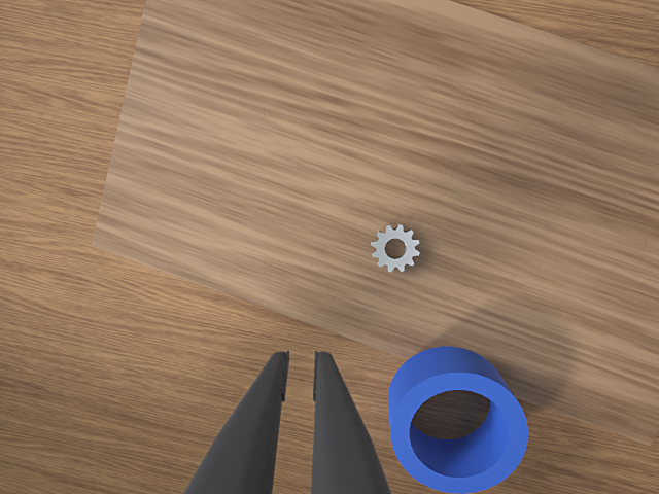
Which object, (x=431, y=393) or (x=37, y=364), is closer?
(x=431, y=393)

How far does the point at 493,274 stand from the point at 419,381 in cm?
10.9

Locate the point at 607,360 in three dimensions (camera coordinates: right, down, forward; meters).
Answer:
(0.236, 0.097, 0.347)

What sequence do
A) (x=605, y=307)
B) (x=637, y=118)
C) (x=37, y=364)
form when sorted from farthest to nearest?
(x=37, y=364), (x=605, y=307), (x=637, y=118)

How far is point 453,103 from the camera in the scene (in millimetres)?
324

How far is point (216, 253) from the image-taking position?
14.30 inches

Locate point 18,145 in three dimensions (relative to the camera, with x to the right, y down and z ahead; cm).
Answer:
(-27.9, -9.1, 36.6)

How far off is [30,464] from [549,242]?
0.549 m

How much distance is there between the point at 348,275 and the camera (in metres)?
0.356

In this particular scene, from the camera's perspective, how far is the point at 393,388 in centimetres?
35.1

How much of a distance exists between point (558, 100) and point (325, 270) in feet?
0.749

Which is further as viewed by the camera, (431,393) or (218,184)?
(218,184)

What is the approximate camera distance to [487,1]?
0.311 m

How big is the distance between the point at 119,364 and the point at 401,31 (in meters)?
0.389

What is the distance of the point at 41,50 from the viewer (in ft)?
1.145

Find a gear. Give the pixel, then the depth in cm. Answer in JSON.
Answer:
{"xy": [401, 258], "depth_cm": 34.0}

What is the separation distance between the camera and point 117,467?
414 mm

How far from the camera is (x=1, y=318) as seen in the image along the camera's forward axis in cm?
39.7
